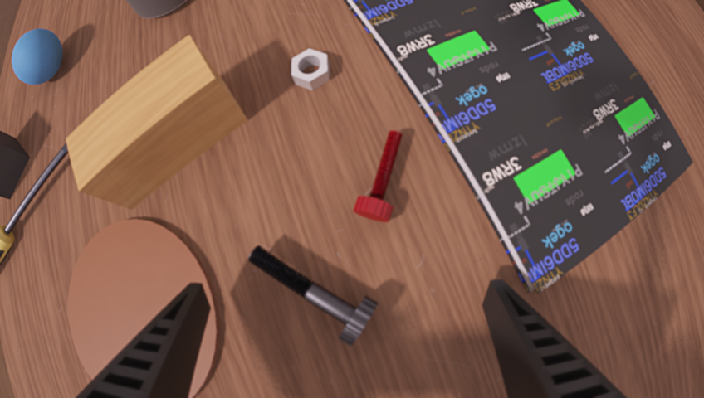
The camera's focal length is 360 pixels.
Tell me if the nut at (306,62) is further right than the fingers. No.
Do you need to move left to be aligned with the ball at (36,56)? Yes.
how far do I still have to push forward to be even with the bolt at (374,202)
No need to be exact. 2 cm in the pointing direction.
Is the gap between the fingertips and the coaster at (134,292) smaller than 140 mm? Yes.
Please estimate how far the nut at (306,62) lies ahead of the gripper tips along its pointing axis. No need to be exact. Approx. 8 cm.
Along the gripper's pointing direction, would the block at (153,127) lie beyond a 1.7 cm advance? Yes.
